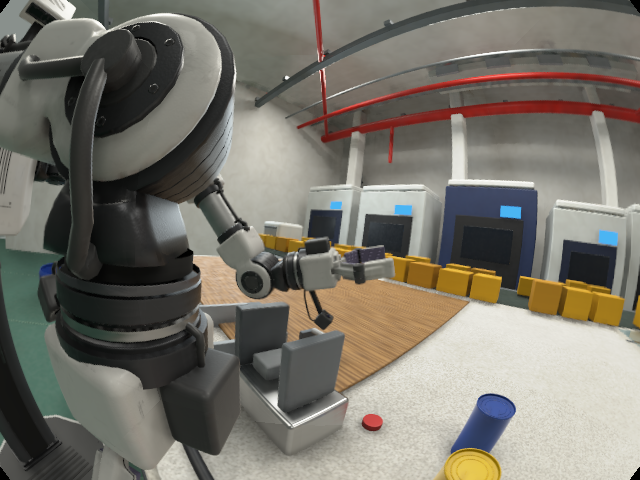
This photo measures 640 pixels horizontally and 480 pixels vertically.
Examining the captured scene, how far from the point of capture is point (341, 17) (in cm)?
283.5

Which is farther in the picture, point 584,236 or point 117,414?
point 584,236

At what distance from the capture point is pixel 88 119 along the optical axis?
2.7 cm

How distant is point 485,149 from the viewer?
14.946ft

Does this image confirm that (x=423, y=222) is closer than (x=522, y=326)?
No

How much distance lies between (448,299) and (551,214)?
299.3 centimetres

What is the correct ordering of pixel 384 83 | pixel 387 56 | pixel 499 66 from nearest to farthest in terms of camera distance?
pixel 499 66 → pixel 387 56 → pixel 384 83

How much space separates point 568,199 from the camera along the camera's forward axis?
3.024 m

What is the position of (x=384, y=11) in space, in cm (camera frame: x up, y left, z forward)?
(381.4, -107.7, 251.6)

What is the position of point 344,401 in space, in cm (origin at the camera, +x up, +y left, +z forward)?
(-24.9, -3.8, 30.4)

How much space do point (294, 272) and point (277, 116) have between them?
6962 millimetres

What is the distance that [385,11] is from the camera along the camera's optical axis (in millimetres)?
2511

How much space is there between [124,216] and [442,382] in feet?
2.096

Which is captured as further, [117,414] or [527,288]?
[527,288]

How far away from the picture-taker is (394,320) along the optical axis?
2.869 feet

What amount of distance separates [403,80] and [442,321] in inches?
221.44

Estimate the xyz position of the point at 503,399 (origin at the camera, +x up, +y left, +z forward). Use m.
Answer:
(-0.245, -0.282, 0.225)

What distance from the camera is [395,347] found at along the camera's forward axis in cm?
62.8

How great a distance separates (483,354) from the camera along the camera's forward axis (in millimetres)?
578

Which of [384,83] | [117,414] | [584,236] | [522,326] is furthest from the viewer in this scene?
[384,83]

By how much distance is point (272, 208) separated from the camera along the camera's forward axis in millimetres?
6490

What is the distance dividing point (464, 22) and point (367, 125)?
3.947 metres

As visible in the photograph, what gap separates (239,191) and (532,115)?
306.84 inches
